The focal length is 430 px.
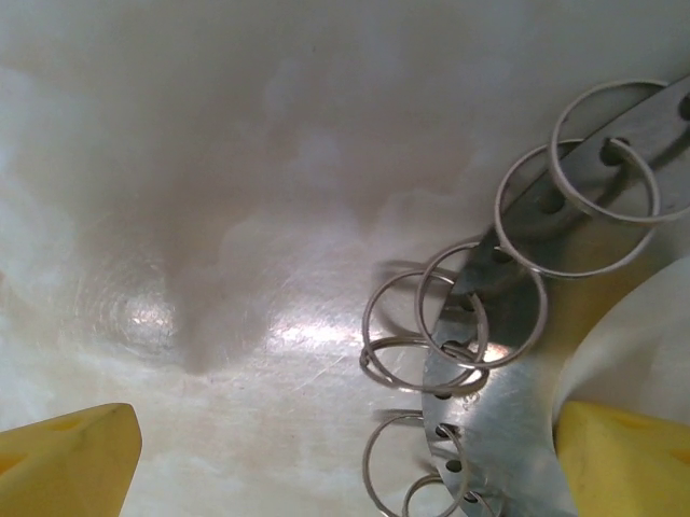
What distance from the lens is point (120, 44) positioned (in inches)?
2.83

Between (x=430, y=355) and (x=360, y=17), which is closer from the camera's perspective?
(x=360, y=17)

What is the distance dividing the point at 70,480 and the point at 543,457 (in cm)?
9.8

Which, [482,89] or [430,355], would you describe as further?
[430,355]

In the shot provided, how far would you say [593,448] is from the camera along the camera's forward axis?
3.17 inches

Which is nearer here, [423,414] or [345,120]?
[345,120]

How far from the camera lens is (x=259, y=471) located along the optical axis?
0.374 feet

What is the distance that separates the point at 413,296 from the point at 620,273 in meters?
0.038

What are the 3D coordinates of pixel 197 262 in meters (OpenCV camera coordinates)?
(-0.031, 0.000, 0.088)

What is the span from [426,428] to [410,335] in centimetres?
2.6

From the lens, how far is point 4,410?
0.386 ft

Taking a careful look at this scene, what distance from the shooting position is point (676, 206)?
0.071m

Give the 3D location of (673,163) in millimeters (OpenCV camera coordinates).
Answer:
(53, -16, 68)

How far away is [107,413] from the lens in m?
0.084

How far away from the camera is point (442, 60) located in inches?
2.62

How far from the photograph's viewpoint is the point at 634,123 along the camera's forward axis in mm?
67
